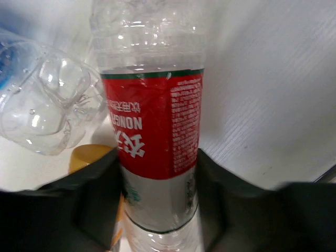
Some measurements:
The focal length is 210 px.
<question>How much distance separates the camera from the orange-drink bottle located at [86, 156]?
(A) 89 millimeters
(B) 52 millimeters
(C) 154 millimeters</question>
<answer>C</answer>
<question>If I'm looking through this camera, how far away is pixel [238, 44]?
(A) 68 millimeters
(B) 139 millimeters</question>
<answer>B</answer>
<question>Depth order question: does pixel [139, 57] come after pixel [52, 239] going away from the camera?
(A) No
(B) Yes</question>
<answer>B</answer>
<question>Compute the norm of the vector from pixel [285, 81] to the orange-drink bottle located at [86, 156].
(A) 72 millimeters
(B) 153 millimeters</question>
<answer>B</answer>
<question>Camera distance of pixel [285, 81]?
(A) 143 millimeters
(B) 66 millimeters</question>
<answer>A</answer>
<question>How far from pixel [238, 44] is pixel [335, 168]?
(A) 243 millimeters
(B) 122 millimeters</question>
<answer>B</answer>
